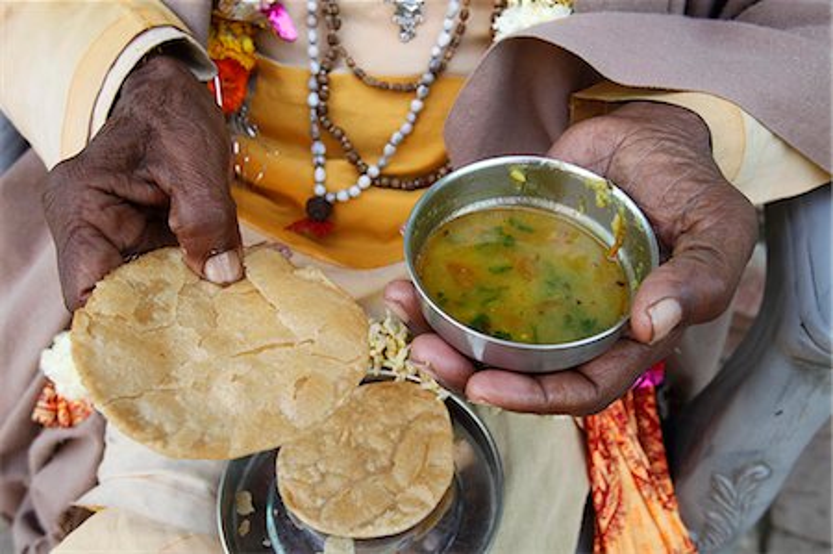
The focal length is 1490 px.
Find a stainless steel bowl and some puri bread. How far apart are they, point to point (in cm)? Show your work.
Stainless steel bowl: at (541, 195), depth ≈ 70.3 cm
Puri bread: at (217, 352), depth ≈ 66.8 cm
Offset in the image plane ≈ 16.5 cm
Depth offset = 70.3 - 66.8 = 3.5 cm
Total distance = √(offset in the image plane² + depth offset²) = √(16.5² + 3.5²) = 16.9 cm
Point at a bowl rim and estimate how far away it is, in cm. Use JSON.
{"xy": [524, 162], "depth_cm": 69.1}
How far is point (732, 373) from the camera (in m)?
0.860
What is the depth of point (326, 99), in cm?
80.4
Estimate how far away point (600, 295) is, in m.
0.664
